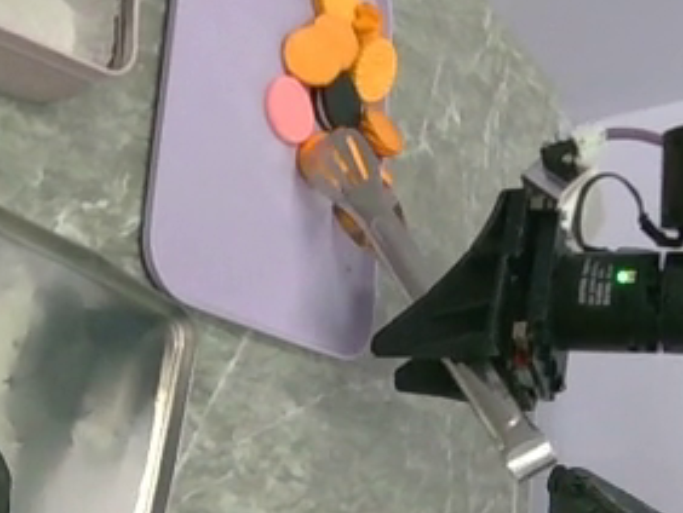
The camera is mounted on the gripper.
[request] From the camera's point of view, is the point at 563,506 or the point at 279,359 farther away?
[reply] the point at 279,359
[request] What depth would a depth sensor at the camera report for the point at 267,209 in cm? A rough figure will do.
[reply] approximately 63cm
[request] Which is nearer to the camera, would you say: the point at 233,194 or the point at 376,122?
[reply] the point at 233,194
